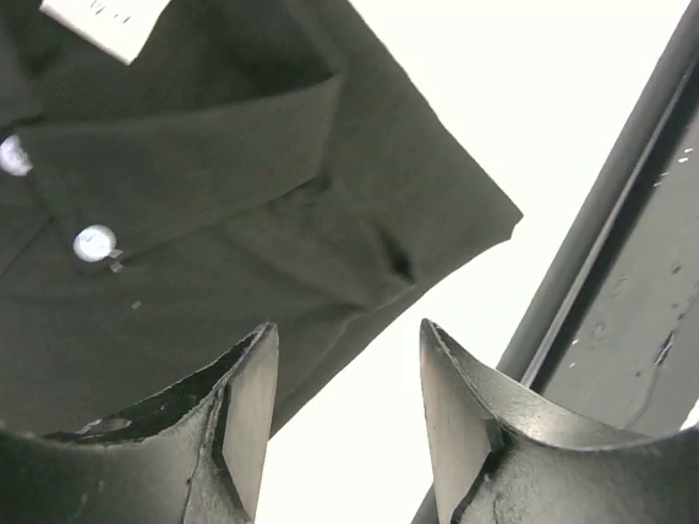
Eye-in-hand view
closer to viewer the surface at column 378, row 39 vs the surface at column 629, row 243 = the surface at column 378, row 39
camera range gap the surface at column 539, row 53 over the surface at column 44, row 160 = 2.1 in
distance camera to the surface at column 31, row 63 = 7.3 in
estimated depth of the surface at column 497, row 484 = 2.7 in
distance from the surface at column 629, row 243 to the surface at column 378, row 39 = 7.2 in
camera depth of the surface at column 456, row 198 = 9.1 in
